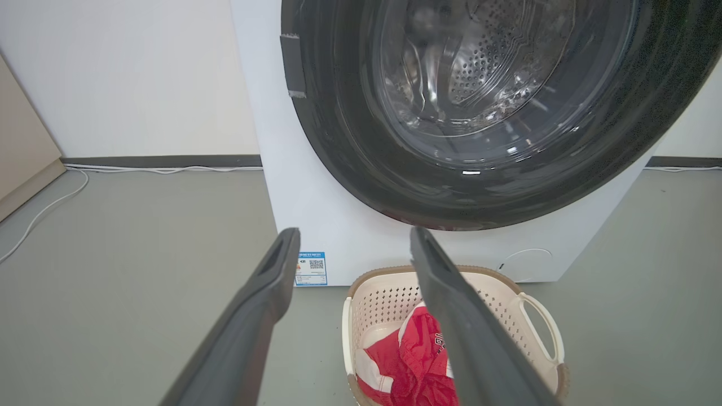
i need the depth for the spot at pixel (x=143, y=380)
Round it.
about 44 centimetres
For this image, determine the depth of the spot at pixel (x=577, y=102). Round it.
about 35 centimetres
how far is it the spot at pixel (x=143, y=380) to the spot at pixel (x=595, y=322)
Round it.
about 86 centimetres
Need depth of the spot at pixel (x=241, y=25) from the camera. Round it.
about 28 centimetres
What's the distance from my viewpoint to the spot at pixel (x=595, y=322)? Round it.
about 54 centimetres
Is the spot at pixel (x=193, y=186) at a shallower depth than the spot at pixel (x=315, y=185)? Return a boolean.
false
